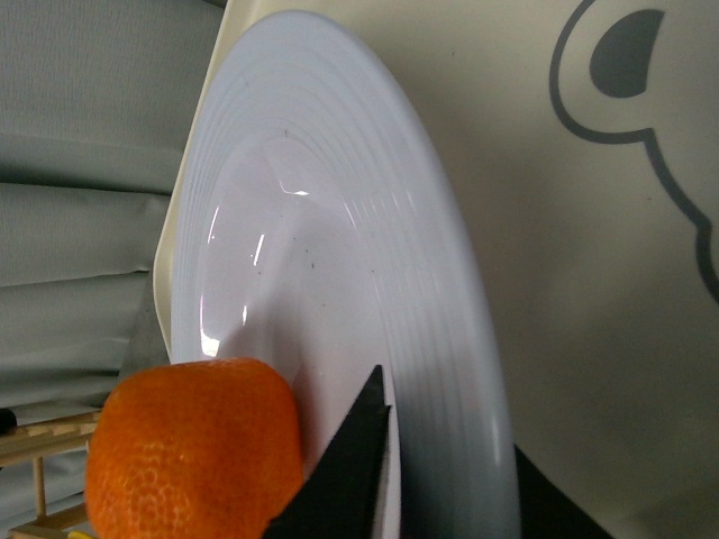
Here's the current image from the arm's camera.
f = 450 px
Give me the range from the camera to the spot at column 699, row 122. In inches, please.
2.8 in.

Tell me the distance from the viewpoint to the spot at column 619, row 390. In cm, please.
8.3 cm.

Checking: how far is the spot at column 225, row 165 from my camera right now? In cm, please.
17.7 cm.

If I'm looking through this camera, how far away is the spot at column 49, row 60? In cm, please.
21.5 cm.

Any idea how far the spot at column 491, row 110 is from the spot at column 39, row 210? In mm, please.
303 mm.

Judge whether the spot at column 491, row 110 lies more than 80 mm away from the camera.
Yes.

